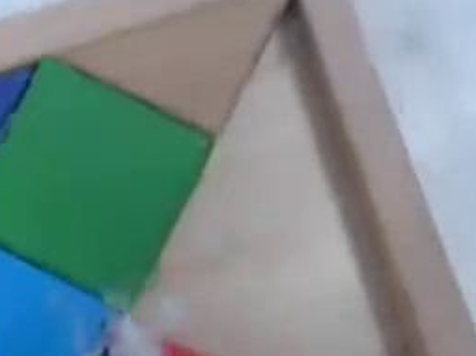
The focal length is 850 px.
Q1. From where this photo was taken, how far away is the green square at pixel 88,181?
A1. Roughly 13.7 cm

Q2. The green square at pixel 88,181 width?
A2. Roughly 3.1 cm

